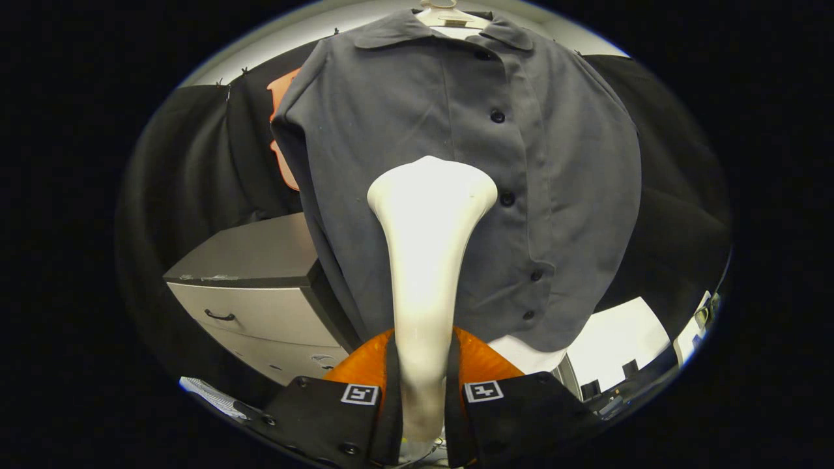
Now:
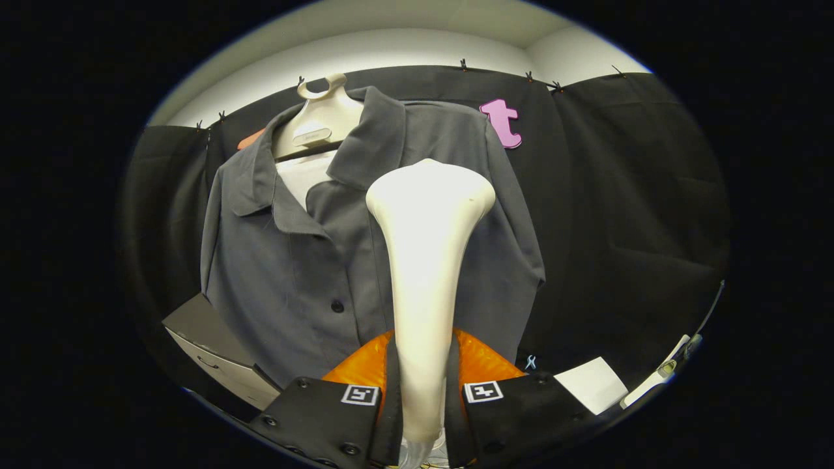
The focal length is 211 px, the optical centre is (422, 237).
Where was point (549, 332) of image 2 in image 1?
hidden
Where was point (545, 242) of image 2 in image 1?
hidden
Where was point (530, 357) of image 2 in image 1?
hidden
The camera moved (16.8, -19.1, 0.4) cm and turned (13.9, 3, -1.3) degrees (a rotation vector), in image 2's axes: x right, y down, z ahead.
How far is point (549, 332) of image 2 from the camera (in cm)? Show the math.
In image 1: hidden, so can't triangulate
Depth ≈ 100.9 cm
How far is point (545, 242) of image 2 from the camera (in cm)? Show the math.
In image 1: hidden, so can't triangulate
Depth ≈ 89.4 cm
